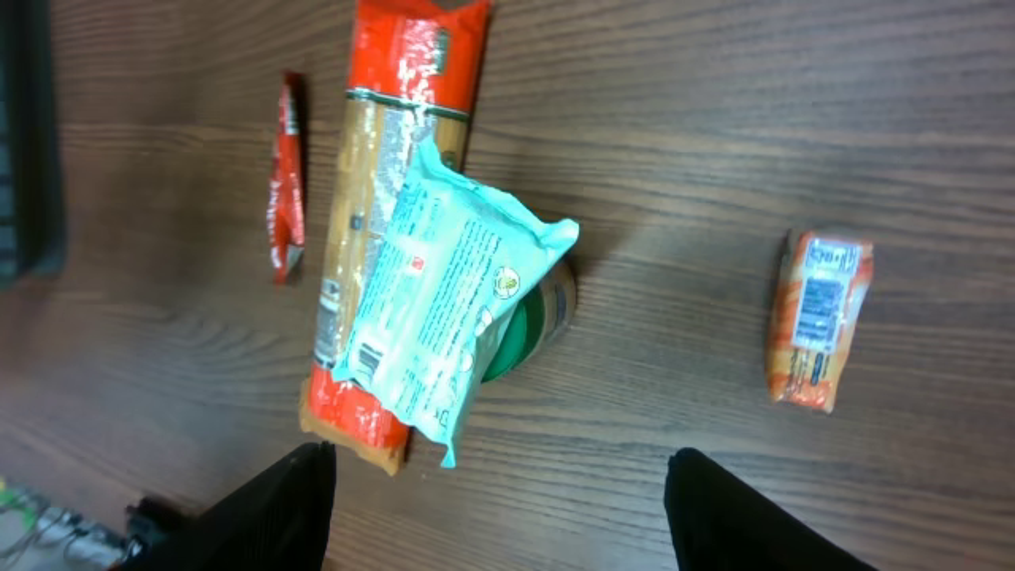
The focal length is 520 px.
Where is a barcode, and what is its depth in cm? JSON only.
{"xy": [822, 294], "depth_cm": 20.7}
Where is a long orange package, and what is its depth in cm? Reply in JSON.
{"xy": [417, 42], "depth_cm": 28.5}
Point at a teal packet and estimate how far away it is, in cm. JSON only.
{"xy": [470, 251], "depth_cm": 20.7}
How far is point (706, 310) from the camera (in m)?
0.276
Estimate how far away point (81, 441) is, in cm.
55.3
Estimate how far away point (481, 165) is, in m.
0.317
